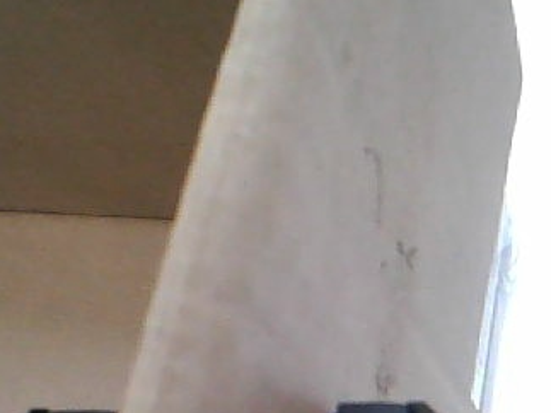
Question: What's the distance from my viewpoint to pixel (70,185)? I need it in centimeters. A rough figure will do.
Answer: 35 centimeters

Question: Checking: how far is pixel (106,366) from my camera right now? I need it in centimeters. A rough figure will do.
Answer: 34 centimeters

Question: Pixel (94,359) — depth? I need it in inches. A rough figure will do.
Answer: 13 inches

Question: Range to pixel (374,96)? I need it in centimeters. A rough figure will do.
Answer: 13 centimeters

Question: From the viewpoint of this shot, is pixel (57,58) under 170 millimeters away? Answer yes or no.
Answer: No

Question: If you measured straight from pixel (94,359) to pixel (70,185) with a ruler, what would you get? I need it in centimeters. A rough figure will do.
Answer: 7 centimeters

